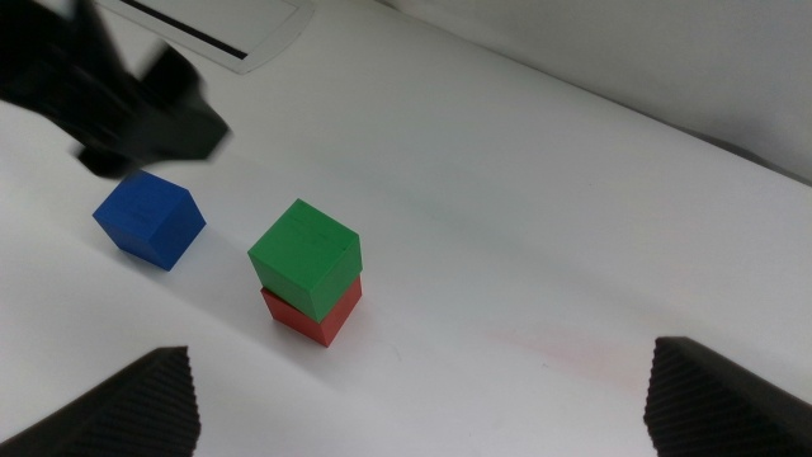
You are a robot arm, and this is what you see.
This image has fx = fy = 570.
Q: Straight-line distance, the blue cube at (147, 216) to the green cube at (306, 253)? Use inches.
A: 6.0 in
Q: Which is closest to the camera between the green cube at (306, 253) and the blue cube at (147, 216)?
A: the green cube
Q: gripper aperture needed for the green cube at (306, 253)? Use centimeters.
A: 6.9 cm
